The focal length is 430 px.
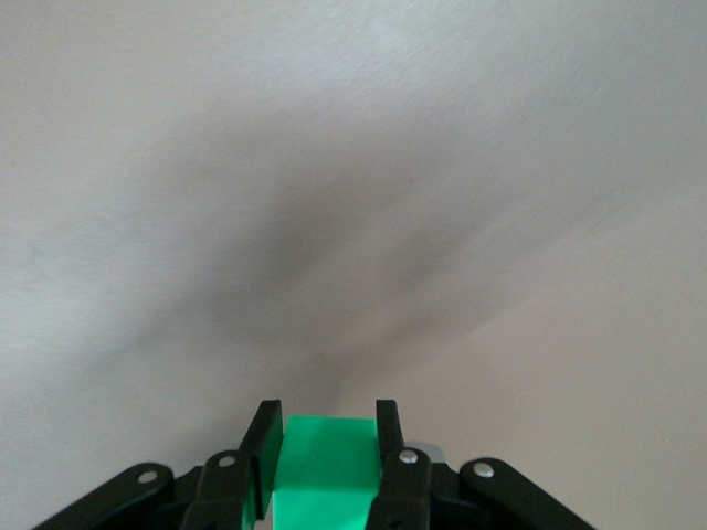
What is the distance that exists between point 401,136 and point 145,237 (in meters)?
0.133

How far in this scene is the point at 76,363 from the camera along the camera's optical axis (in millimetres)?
233

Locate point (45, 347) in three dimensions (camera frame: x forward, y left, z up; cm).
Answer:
(22.8, 16.7, -4.3)

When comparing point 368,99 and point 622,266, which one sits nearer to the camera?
point 368,99

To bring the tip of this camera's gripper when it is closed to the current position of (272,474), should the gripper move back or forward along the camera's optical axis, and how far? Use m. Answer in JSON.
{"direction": "back", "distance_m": 0.026}

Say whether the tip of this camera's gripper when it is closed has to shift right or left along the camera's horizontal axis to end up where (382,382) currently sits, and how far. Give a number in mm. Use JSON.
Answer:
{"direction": "right", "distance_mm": 26}

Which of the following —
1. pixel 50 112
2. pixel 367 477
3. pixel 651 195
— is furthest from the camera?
pixel 651 195

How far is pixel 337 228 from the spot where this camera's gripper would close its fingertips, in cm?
9.1

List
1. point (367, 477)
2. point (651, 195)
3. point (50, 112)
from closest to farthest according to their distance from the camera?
point (367, 477)
point (50, 112)
point (651, 195)

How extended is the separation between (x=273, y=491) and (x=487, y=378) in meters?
0.152

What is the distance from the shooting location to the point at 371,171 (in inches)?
7.91

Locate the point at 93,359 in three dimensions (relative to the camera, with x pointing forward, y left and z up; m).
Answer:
(0.232, 0.144, -0.051)

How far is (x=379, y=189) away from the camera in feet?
0.670

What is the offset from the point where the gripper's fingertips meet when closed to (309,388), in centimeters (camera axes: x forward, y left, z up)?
(8.0, 1.6, -1.0)

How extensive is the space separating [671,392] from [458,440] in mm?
131

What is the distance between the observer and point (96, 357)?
232 millimetres

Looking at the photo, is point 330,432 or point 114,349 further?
point 114,349

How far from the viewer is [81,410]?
24.4cm

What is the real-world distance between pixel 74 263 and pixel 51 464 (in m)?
0.138

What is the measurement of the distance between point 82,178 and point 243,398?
0.141 m

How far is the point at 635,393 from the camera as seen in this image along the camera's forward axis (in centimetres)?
25.5

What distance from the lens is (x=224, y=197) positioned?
0.664 feet

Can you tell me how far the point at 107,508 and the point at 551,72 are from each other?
221 mm

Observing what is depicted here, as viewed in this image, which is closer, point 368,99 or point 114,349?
point 368,99

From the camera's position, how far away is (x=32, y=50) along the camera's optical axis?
0.579 feet

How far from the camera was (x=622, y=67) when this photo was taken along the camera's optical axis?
0.618ft

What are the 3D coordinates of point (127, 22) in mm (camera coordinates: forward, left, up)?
(174, 94, 101)
